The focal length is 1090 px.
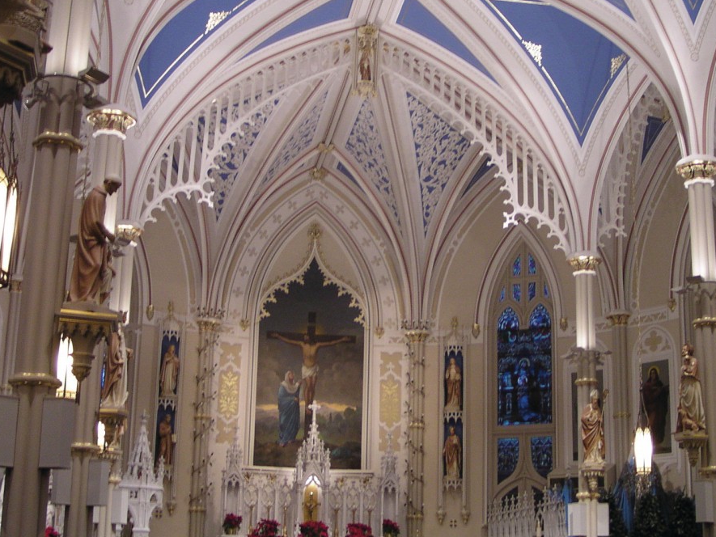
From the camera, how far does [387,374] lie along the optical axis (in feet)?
79.9

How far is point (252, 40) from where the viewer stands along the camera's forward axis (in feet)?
60.4

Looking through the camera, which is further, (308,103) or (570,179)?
(308,103)

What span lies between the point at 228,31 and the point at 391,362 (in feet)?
30.5

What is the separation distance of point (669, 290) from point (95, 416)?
1212 centimetres

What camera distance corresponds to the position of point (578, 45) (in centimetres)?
1820

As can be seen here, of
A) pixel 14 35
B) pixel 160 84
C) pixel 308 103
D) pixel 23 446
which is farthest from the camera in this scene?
pixel 308 103

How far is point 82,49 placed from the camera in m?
9.97

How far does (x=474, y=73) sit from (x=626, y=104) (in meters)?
3.03

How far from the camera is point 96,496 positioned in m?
12.9

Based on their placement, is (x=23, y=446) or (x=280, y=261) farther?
(x=280, y=261)

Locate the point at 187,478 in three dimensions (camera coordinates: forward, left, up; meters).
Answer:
(22.51, 3.49, -4.29)

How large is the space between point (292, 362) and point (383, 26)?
8.13 m

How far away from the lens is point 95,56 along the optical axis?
15.6 metres

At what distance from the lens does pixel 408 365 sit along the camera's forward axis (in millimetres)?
24233

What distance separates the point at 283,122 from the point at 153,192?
199 inches

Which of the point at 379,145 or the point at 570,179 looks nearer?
the point at 570,179

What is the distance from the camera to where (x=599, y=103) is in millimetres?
18462

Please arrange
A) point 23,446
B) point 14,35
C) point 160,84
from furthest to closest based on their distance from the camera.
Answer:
point 160,84 > point 23,446 > point 14,35

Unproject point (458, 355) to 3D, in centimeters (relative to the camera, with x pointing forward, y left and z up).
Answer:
(2422, -223, -193)

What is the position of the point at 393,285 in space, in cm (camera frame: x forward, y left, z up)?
(2480, -81, -39)

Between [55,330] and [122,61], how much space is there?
606cm

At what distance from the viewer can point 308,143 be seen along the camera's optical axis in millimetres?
23750
